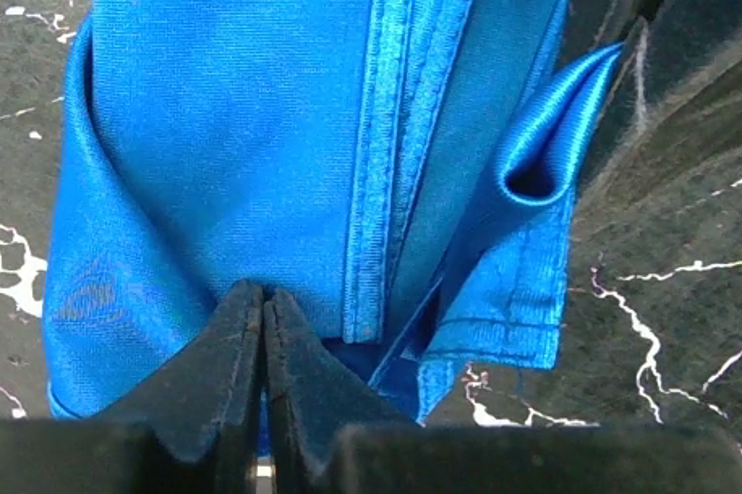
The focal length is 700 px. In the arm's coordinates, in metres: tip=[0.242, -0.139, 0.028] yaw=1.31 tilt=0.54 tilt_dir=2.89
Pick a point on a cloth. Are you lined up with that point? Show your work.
Cloth: at (329, 128)
Going straight down, the gripper lands at: (262, 264)
Offset right in the picture ≈ 0.014 m
Offset up in the picture ≈ 0.035 m
Picture right, in the arm's axes = (cos(yaw), sin(yaw)) = (cos(1.31), sin(1.31)) = (0.258, 0.966)
Picture up, in the arm's axes = (-sin(yaw), cos(yaw)) = (-0.966, 0.258)
Move = offset right × picture right + offset up × picture up = 0.014 × (0.258, 0.966) + 0.035 × (-0.966, 0.258) = (-0.030, 0.023) m
New position = tip + move = (0.242, -0.139) + (-0.030, 0.023) = (0.212, -0.116) m
Distance to move = √((-0.030)² + 0.023²) = 0.038 m
Lined up (within 0.02 m)? 0.038 ≥ 0.02, so no
